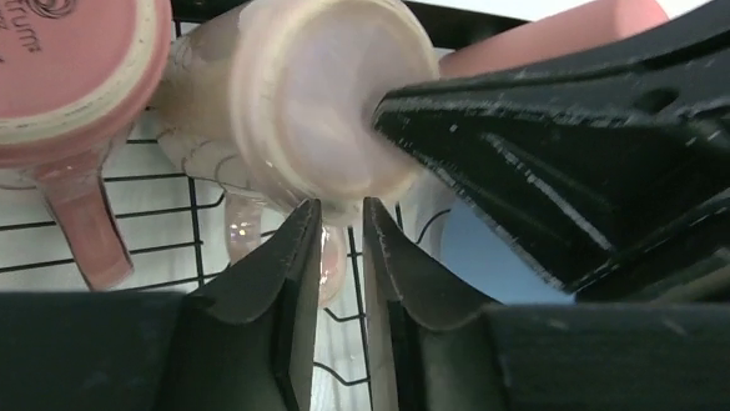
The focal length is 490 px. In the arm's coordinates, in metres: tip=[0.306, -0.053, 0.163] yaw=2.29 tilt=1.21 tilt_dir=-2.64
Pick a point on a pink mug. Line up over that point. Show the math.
Pink mug: at (51, 4)
Going straight down, the gripper lands at: (331, 213)
Gap right in the image ≈ -0.085 m
Gap up in the image ≈ 0.049 m
Image right, in the arm's axes = (cos(yaw), sin(yaw)) = (cos(2.29), sin(2.29)) = (-0.659, 0.752)
Image up, in the arm's axes = (-sin(yaw), cos(yaw)) = (-0.752, -0.659)
Move = gap right × image right + gap up × image up = -0.085 × (-0.659, 0.752) + 0.049 × (-0.752, -0.659) = (0.019, -0.096) m
New position = tip + move = (0.306, -0.053) + (0.019, -0.096) = (0.325, -0.149) m
Length of the move = √(0.019² + (-0.096)²) = 0.098 m
Lined up before moving (within 0.02 m)? 0.098 ≥ 0.02, so no
